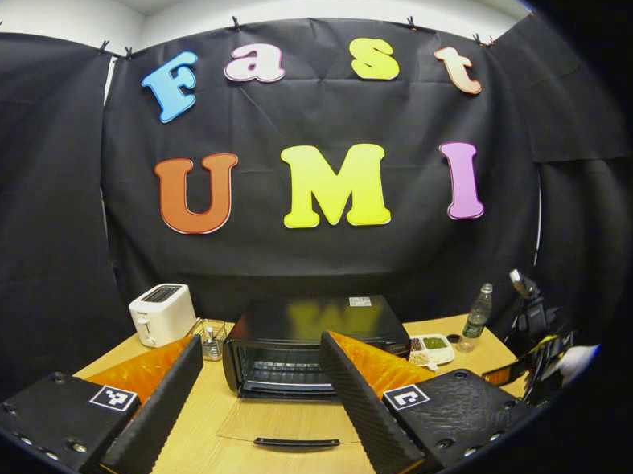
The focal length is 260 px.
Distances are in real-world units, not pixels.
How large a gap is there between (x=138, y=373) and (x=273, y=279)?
0.738 meters

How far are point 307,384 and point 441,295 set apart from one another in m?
0.619

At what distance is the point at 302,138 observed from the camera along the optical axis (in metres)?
0.771

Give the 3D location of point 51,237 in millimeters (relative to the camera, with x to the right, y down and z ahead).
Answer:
(-845, 15, 497)

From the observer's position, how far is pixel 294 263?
2.647 ft

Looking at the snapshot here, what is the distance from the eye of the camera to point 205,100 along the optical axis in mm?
727

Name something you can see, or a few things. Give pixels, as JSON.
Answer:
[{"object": "wire rack", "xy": [287, 369]}]

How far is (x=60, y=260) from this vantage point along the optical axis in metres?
0.531

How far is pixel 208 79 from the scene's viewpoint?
71.2 cm

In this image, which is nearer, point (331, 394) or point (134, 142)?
point (331, 394)

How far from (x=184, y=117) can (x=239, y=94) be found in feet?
0.725

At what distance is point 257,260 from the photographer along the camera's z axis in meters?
0.802

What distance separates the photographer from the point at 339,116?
762 mm

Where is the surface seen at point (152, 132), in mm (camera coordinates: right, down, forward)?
(-589, -444, 733)

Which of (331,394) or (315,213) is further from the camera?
(315,213)

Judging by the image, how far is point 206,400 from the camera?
0.407m

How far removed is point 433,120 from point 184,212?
0.930m

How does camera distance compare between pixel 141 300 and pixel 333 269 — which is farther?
pixel 333 269
